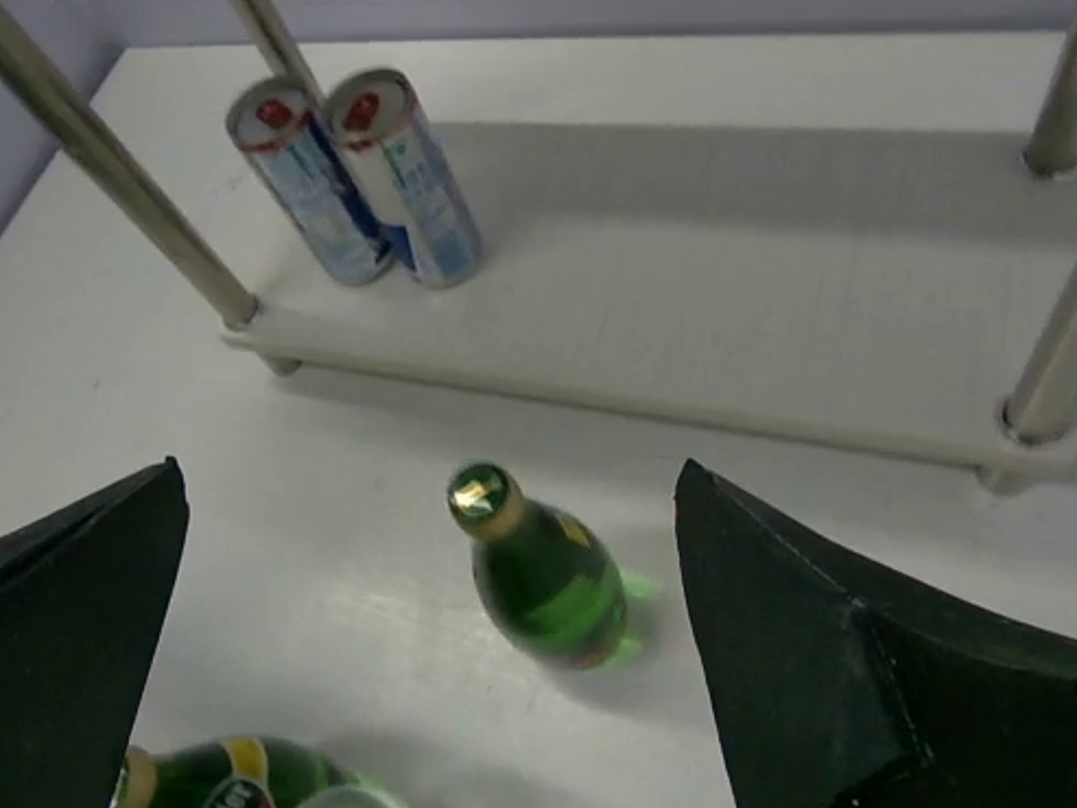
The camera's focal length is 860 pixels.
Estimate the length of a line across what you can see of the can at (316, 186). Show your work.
Actual span ≈ 13.7 cm
Edge pixels: (250, 87), (376, 276)
Apparent span = √((376 - 250)² + (276 - 87)²) = 227 px
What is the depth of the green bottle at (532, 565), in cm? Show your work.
Actual span ≈ 5.7 cm
Edge pixels: (488, 610), (577, 520)
Apparent span = √((577 - 488)² + (610 - 520)²) = 127 px
Distance from the camera = focal length · actual span / apparent span = 860 · 5.7 / 127 = 38.6 cm
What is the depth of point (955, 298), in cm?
43.5
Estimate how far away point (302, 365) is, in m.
0.630
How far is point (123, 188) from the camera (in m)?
0.466
